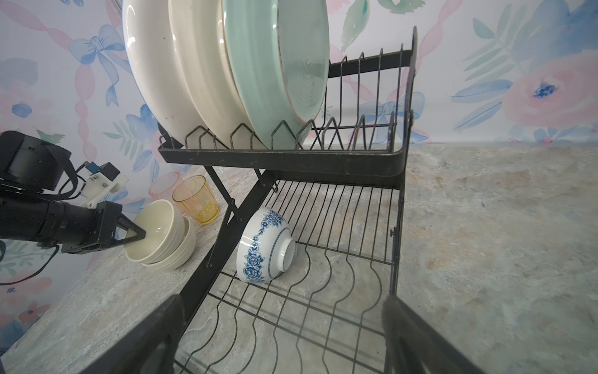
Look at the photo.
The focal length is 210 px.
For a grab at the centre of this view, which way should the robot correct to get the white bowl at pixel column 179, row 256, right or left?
left
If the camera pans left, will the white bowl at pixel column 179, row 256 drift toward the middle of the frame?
yes
